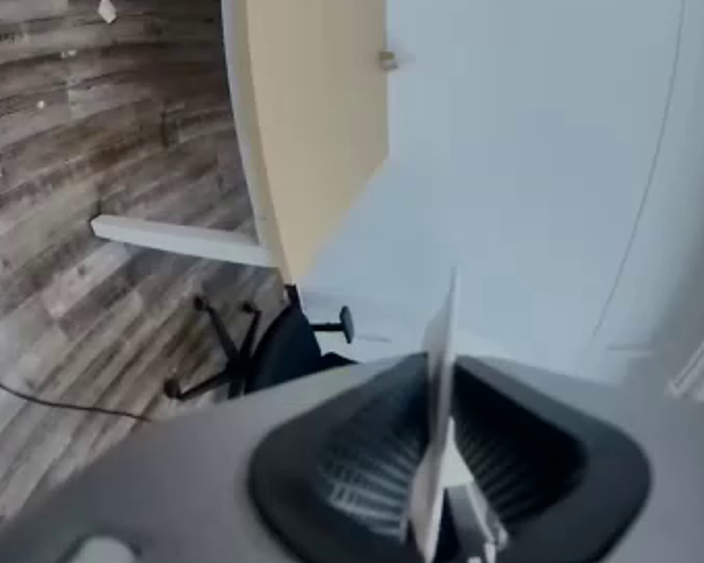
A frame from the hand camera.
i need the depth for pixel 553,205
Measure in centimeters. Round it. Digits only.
133
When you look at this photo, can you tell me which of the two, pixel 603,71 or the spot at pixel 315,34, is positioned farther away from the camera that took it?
pixel 603,71
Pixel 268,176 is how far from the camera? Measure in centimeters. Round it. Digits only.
55
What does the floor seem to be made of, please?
Wood or wood-look planks
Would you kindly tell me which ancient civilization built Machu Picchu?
Machu Picchu was built by the Inca civilization.
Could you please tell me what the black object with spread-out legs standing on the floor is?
It is an office chair.
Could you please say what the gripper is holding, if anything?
The gripper doesn't appear to be clearly holding anything.
